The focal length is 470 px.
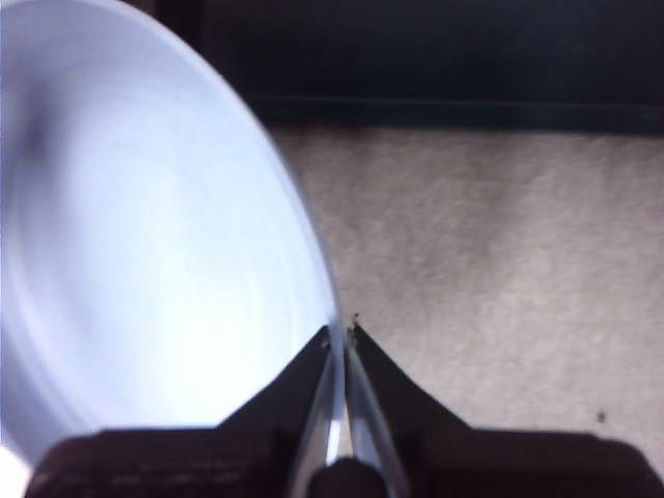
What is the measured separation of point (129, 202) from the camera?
0.570 feet

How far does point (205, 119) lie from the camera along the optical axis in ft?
0.471

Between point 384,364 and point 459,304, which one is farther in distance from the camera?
point 459,304

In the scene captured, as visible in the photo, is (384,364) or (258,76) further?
(258,76)

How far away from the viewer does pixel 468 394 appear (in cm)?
21.6

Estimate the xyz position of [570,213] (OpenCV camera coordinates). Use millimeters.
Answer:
(92, -14, 189)

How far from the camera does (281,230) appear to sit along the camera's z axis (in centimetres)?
14.6

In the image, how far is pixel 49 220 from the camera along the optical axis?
0.190 metres

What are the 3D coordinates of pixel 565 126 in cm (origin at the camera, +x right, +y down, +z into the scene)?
(8.8, -4.7, 18.3)

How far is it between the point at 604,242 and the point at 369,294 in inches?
4.08

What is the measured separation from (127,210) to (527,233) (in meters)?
0.160

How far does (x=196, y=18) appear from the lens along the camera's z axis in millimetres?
250

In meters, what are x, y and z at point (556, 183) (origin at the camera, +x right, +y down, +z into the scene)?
(0.087, -0.026, 0.190)

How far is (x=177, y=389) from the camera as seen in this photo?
0.606 ft

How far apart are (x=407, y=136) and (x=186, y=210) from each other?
0.342ft

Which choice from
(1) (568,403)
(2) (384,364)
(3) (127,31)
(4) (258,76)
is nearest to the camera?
(2) (384,364)

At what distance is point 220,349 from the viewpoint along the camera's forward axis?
0.173 m

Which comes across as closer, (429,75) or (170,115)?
(170,115)

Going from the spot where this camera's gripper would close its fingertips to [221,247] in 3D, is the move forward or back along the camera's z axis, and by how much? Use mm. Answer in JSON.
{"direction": "forward", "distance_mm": 39}

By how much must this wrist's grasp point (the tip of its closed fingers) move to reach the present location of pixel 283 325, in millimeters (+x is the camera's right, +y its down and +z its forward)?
(-20, -4, 33)

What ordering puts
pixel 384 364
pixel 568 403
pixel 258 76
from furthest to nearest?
1. pixel 258 76
2. pixel 568 403
3. pixel 384 364

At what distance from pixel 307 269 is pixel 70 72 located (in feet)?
0.342

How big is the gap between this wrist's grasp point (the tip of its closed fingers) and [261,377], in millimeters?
54

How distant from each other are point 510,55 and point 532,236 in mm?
74

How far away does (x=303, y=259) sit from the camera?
0.145m

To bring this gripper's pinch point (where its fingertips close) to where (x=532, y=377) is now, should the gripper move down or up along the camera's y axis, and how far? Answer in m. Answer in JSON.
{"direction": "down", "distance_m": 0.026}

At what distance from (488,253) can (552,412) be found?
73 mm
